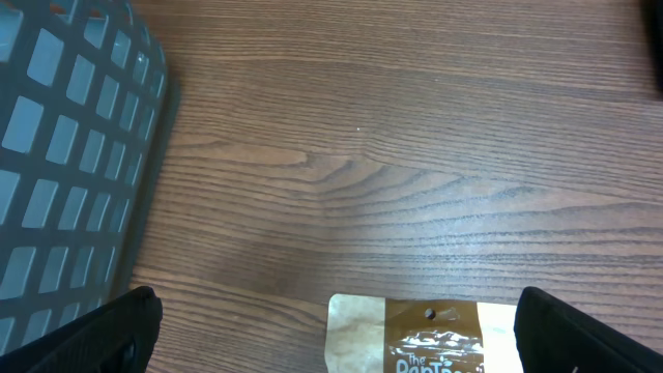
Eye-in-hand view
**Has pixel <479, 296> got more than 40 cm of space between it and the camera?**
no

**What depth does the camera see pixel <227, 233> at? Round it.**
roughly 29 cm

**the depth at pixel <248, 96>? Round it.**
roughly 31 cm

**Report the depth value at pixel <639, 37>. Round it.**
roughly 28 cm

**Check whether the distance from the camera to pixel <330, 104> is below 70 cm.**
yes

